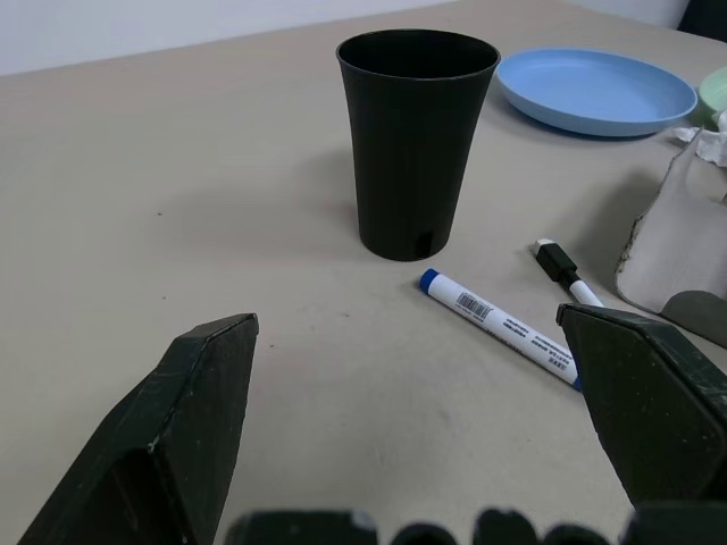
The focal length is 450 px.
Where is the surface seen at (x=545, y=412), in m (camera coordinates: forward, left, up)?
(0.211, -0.086, -0.066)

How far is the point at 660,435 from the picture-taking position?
7.0 cm

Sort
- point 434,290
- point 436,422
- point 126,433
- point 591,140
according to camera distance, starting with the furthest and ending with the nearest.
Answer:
1. point 591,140
2. point 434,290
3. point 436,422
4. point 126,433

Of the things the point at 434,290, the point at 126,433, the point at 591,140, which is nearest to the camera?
the point at 126,433

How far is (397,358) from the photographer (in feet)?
0.755

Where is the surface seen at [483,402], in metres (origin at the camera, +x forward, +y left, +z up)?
(0.214, -0.057, -0.062)

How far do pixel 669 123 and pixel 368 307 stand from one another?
0.340m

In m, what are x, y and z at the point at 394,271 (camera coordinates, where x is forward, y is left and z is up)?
(0.273, -0.019, 0.001)

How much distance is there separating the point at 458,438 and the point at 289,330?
0.101 metres

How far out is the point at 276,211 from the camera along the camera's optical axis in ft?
1.017

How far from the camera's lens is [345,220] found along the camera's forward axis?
305 millimetres

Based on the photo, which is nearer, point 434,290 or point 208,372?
point 208,372

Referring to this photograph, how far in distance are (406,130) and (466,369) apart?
123 mm

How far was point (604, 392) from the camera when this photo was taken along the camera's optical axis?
86 millimetres

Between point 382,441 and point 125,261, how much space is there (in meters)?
0.191

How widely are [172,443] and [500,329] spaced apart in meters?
0.198

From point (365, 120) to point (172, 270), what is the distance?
0.477 ft

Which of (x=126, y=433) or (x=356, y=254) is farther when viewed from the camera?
(x=356, y=254)

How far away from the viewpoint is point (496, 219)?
0.309 metres

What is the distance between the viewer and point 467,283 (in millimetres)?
267

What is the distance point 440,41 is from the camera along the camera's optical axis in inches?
9.75

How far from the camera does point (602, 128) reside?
0.385 m

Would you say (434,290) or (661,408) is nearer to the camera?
(661,408)
